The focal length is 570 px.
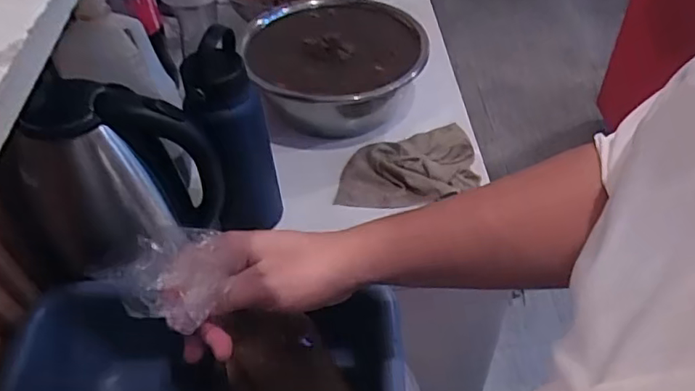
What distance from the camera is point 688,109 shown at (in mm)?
239

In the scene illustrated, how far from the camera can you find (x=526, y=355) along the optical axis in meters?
1.34

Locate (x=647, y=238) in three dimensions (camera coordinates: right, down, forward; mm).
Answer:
(134, 19, 243)

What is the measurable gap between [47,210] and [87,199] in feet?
0.13

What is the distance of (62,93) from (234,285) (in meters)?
0.31

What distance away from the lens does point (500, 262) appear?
1.407 feet

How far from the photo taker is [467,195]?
0.44 metres

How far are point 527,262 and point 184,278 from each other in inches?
9.86

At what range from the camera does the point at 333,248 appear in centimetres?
43.1

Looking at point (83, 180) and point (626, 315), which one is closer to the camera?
point (626, 315)

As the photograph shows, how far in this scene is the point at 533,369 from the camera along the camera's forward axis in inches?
53.12

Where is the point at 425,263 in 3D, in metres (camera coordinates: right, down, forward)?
(0.060, 0.052, 0.430)

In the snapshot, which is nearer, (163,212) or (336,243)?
(336,243)

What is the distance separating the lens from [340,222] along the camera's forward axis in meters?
0.80

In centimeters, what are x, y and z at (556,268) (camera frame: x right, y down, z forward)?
(16.1, 5.6, 42.4)

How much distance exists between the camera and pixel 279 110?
868 millimetres

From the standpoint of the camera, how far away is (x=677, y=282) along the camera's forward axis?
0.21 metres

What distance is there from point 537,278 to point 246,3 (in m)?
0.80

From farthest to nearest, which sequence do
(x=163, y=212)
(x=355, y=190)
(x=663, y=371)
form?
(x=355, y=190), (x=163, y=212), (x=663, y=371)

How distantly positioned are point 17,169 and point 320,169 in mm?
411

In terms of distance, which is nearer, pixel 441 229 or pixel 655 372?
pixel 655 372

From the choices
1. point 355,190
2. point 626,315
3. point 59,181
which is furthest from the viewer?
point 355,190

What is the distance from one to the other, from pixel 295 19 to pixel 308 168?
25.2cm
